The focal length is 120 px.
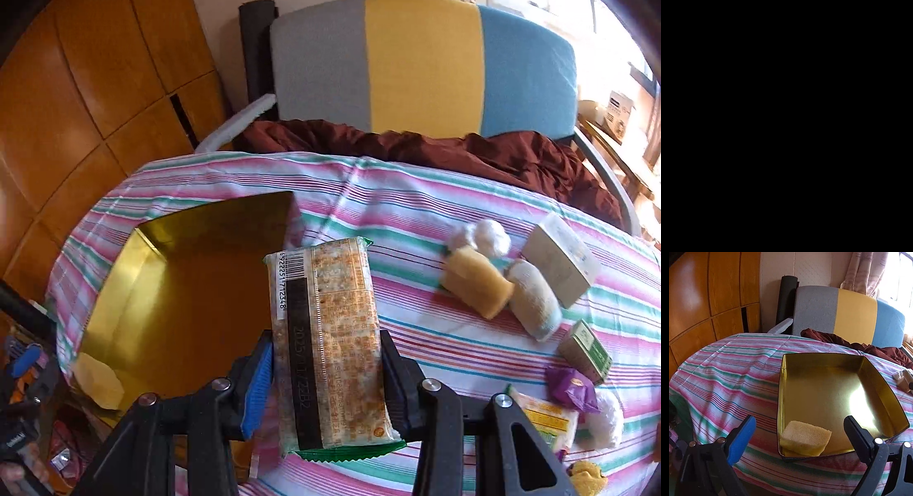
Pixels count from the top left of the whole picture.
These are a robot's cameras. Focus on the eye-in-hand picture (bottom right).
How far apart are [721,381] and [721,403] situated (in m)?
0.089

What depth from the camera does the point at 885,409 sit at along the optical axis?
221 millimetres

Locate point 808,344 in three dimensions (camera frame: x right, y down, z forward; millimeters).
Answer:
(75, -129, 497)

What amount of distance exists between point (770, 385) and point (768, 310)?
1272 mm

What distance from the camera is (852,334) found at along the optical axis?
0.882m

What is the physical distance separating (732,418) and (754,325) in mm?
1216

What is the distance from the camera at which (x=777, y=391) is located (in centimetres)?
29.2

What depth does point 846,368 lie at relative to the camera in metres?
0.362

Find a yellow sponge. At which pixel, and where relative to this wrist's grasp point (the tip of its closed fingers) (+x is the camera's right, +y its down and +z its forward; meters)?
[806, 437], offset (0.011, 0.043, 0.013)

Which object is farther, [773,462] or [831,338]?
[831,338]

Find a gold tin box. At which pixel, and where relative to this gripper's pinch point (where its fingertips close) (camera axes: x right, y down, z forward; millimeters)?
[885,387], offset (242, -14, 106)

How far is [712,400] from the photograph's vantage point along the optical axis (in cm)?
25.0

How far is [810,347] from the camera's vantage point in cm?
47.4

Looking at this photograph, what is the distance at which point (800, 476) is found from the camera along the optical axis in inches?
5.31

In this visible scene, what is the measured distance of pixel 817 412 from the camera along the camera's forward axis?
0.238m

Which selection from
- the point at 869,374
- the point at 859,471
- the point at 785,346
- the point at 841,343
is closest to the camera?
the point at 859,471

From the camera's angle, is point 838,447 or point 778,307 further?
point 778,307

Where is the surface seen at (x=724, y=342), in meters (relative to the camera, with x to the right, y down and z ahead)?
(-0.395, -0.191, 0.585)

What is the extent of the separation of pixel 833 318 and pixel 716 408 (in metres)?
1.020
